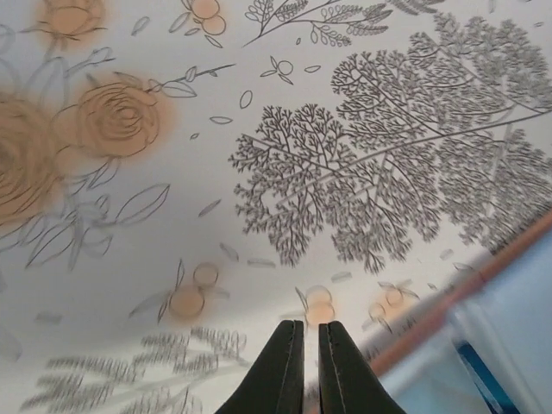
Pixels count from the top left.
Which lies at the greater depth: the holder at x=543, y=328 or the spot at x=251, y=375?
the holder at x=543, y=328

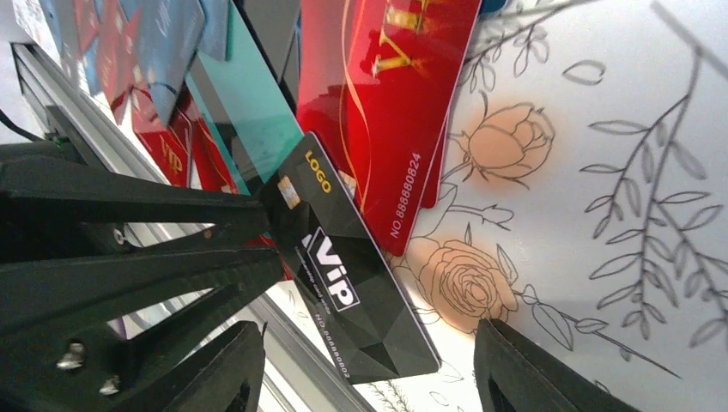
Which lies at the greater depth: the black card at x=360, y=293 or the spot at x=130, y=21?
the spot at x=130, y=21

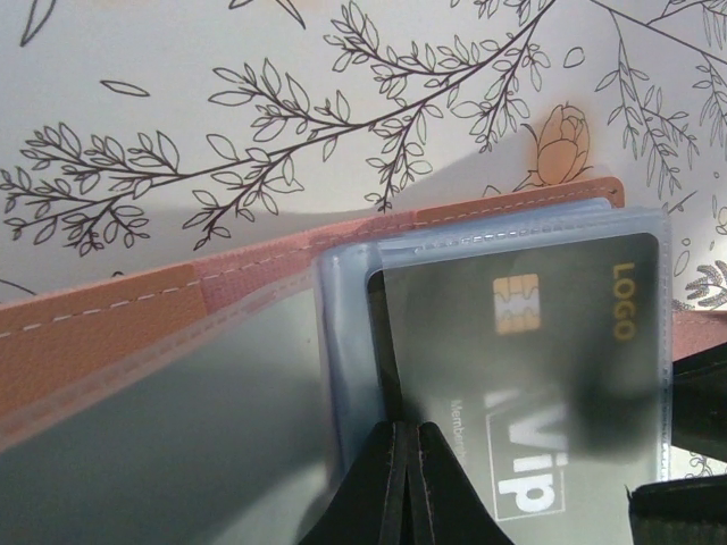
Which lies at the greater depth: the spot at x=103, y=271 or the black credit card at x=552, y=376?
the black credit card at x=552, y=376

